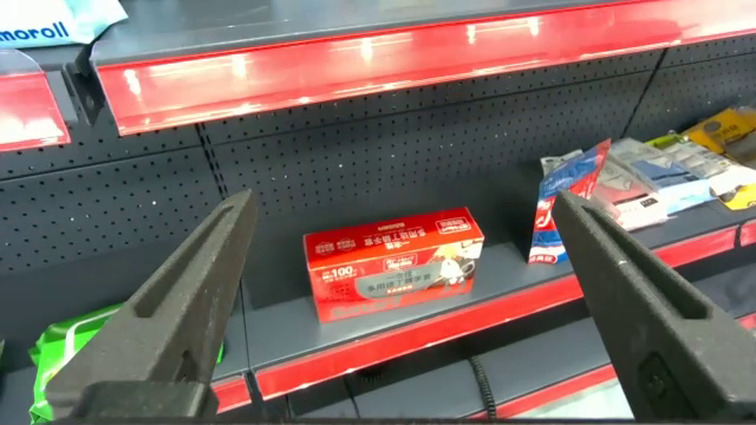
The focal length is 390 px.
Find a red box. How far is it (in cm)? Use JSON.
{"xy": [396, 262], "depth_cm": 51.6}
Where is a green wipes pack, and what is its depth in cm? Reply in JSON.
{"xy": [59, 347], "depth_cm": 50.1}
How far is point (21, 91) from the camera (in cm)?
22.3
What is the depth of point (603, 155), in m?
0.587
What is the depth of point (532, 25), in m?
0.293
